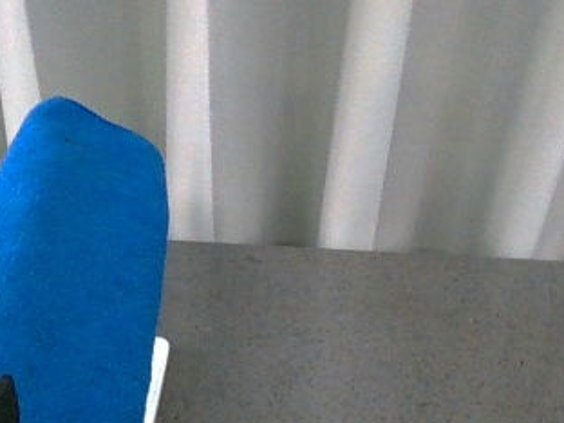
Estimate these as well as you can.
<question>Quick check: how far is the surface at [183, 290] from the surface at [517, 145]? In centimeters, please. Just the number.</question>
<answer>32.8</answer>
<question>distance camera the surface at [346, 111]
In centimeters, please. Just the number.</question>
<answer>63.7</answer>
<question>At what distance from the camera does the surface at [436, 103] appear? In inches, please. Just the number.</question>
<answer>25.4</answer>
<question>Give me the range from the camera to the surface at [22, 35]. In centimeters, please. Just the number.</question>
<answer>57.1</answer>
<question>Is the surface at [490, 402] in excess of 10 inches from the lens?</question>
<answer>Yes.</answer>
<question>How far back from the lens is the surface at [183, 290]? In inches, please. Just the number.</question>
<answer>24.3</answer>
